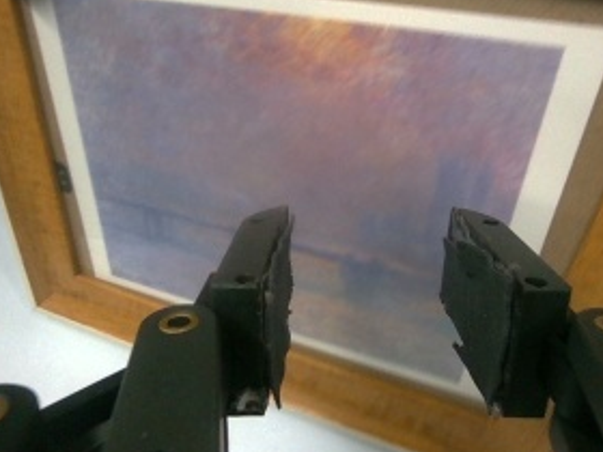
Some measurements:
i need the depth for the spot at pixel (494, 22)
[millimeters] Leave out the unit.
122
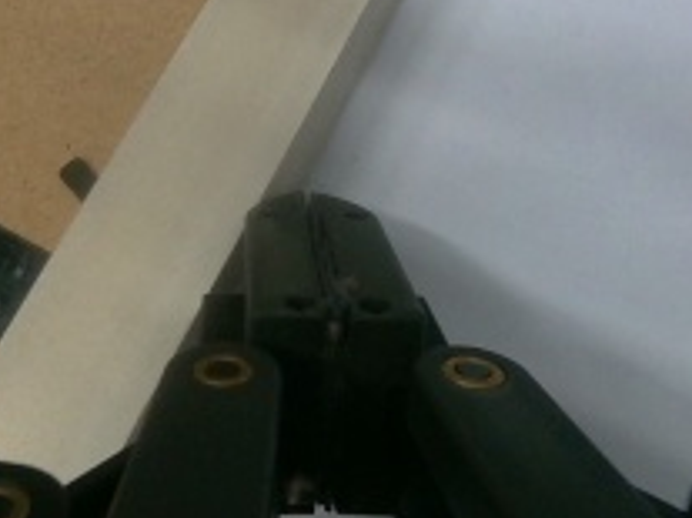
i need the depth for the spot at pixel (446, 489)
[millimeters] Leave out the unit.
66
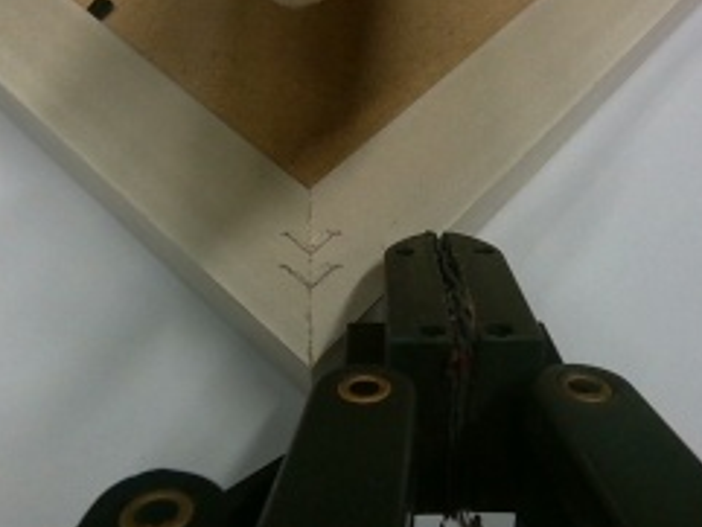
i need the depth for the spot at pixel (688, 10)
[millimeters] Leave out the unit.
169
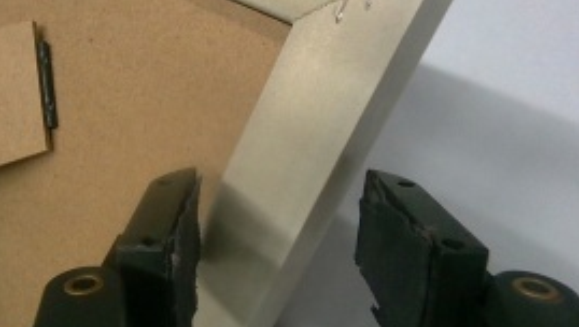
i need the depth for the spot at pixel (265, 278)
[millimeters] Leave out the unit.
111
